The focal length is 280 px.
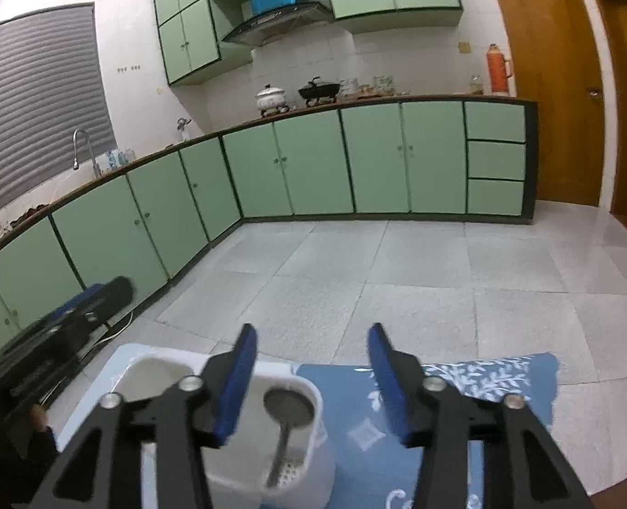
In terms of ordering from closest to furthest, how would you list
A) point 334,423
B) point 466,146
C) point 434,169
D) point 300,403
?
point 300,403 < point 334,423 < point 466,146 < point 434,169

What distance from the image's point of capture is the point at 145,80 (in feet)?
5.580

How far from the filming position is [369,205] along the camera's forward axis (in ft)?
5.887

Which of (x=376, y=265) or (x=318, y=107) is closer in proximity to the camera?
(x=376, y=265)

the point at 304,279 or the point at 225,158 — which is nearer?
the point at 304,279

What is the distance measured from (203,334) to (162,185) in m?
0.940

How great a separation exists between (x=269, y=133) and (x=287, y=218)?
64.9 centimetres

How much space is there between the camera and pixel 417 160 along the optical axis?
59.56 inches

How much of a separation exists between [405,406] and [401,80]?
2.193m

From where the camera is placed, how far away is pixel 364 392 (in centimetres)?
25.2

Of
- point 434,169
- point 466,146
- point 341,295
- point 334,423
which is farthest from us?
point 434,169

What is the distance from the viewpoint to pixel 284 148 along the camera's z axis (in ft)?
5.892

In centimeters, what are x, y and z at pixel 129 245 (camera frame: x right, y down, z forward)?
(-99.4, -5.7, 128.9)

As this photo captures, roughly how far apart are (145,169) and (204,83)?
1.514 metres

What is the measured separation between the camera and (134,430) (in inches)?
2.36

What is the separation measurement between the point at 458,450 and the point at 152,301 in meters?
1.753

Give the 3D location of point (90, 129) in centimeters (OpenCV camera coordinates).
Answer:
(-157.4, -89.8, 136.8)

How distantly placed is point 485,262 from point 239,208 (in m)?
1.809

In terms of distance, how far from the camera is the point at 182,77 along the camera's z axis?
1.844m

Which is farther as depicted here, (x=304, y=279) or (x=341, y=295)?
(x=304, y=279)

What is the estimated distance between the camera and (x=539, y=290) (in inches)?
36.91

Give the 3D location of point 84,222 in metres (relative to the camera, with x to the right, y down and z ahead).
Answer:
(-1.125, -0.168, 1.036)

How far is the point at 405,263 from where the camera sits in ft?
4.385
